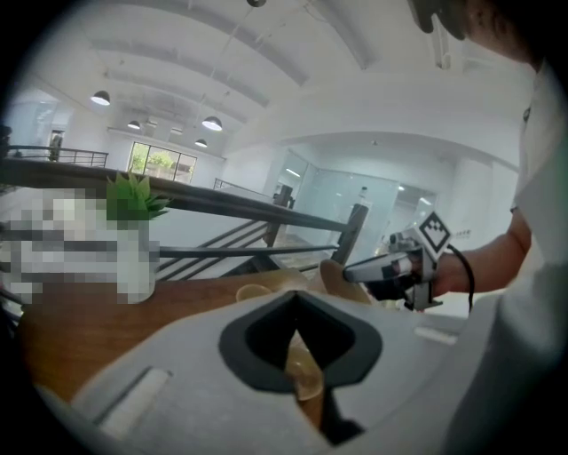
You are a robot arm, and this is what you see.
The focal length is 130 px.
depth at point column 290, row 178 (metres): 3.79
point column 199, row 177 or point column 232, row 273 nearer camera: point column 232, row 273
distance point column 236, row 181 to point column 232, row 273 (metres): 3.47
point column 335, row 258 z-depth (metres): 1.37
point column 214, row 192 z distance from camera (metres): 0.41
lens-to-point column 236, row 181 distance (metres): 4.39
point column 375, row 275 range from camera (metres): 0.18
